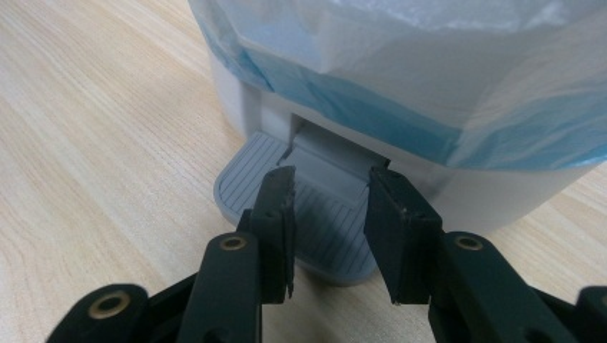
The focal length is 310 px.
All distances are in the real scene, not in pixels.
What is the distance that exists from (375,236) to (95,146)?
12.8cm

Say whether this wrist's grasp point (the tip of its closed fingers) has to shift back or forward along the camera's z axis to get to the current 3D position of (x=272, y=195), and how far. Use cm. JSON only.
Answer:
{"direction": "back", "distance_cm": 3.4}

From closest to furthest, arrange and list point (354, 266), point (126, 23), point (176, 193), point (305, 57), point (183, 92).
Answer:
1. point (305, 57)
2. point (354, 266)
3. point (176, 193)
4. point (183, 92)
5. point (126, 23)

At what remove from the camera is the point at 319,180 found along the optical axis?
0.108 metres

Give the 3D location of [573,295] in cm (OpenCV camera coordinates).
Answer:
(10.3, 4.8, 11.8)

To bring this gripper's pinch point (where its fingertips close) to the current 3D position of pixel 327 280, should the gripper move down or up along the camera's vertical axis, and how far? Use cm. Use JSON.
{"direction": "down", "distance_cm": 2.8}

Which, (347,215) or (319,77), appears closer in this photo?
(319,77)

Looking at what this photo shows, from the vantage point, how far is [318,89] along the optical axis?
71 millimetres

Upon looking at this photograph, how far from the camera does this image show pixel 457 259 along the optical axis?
6.1cm

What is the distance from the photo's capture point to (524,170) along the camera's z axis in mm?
82

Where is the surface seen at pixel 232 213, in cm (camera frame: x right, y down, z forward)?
(-2.2, 1.3, 9.8)

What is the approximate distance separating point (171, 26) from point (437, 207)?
20.1cm

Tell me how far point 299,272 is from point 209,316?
52 mm

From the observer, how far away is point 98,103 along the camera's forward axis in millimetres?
155

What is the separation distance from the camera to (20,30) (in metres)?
0.183

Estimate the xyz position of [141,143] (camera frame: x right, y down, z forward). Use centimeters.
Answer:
(-7.4, -1.3, 14.2)

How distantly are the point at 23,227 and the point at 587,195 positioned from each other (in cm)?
24.7

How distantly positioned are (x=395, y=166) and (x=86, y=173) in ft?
0.407

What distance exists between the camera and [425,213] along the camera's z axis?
0.228ft

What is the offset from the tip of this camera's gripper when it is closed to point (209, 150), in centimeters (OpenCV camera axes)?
(-5.2, -1.6, 3.2)

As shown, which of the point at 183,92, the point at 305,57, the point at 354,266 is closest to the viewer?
the point at 305,57

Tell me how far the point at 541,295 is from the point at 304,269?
6.0cm

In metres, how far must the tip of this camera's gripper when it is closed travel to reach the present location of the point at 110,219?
0.084

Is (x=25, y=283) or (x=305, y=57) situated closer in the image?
(x=305, y=57)

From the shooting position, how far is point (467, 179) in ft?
0.268

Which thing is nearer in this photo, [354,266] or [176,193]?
[354,266]

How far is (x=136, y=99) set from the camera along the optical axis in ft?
0.523
